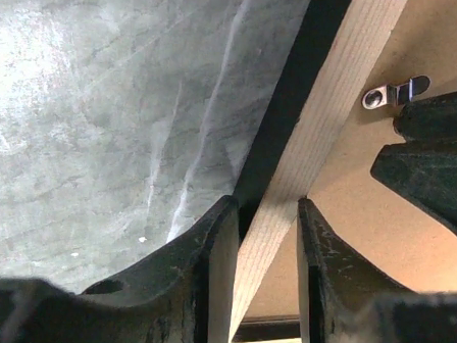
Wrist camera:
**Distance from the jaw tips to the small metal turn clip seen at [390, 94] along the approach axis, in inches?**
0.9 inches from the fingertips.

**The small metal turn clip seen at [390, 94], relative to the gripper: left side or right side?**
The answer is right.

